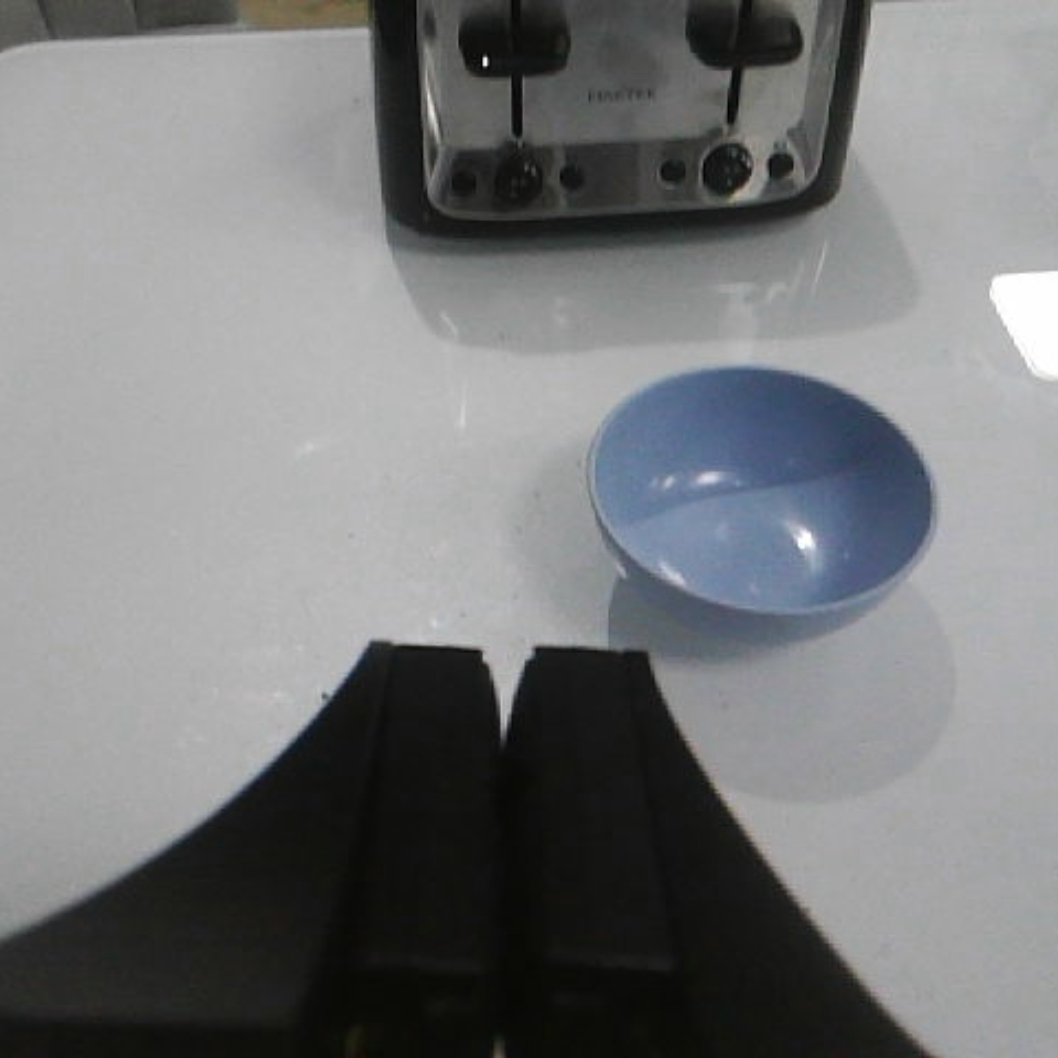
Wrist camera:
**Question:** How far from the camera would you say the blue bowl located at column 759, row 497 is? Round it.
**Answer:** 19 inches, roughly.

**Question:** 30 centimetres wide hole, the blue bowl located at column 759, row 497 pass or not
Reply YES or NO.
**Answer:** YES

